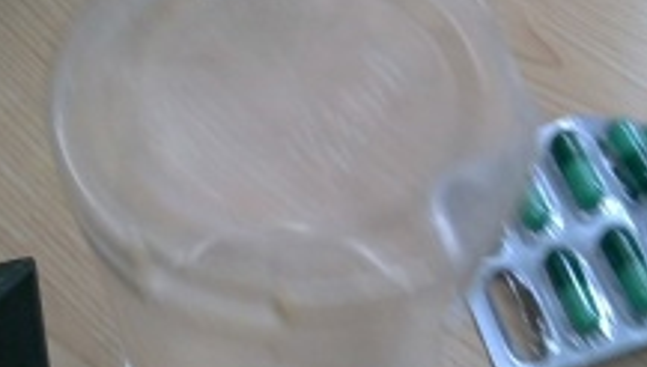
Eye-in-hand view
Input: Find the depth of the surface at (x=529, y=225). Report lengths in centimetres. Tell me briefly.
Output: The surface at (x=529, y=225) appears at a camera distance of 15 centimetres.
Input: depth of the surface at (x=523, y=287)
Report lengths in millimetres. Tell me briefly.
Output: The distance between the lens and the surface at (x=523, y=287) is 150 millimetres.
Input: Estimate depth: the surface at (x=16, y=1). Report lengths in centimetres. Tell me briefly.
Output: The z-distance from the camera to the surface at (x=16, y=1) is 19 centimetres.
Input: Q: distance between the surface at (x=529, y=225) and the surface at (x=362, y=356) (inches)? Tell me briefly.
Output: The distance separating the surface at (x=529, y=225) and the surface at (x=362, y=356) is roughly 2 inches.
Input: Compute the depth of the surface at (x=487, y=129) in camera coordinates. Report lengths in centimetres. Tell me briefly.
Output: The surface at (x=487, y=129) appears at a camera distance of 18 centimetres.
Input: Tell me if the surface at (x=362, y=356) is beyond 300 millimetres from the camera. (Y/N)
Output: N
